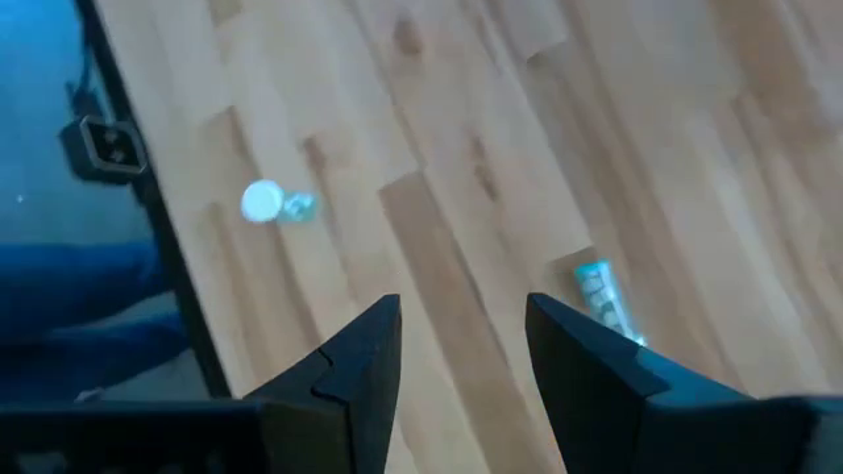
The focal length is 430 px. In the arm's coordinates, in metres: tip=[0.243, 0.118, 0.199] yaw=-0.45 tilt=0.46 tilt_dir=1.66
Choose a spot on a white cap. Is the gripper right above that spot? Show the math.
White cap: at (261, 203)
Where the gripper would land: (517, 272)
Gap right in the image ≈ -0.164 m
Gap up in the image ≈ 0.047 m
Image right, in the arm's axes = (cos(yaw), sin(yaw)) = (cos(-0.45), sin(-0.45)) = (0.900, -0.435)
Image up, in the arm's axes = (-sin(yaw), cos(yaw)) = (0.435, 0.900)
Move = gap right · image right + gap up · image up = -0.164 · (0.900, -0.435) + 0.047 · (0.435, 0.900) = (-0.127, 0.114) m
Target = tip + move = (0.243, 0.118) + (-0.127, 0.114) = (0.116, 0.232) m
Length of the move = √((-0.127)² + 0.114²) = 0.171 m
Lined up (within 0.02 m)? 0.171 ≥ 0.02, so no
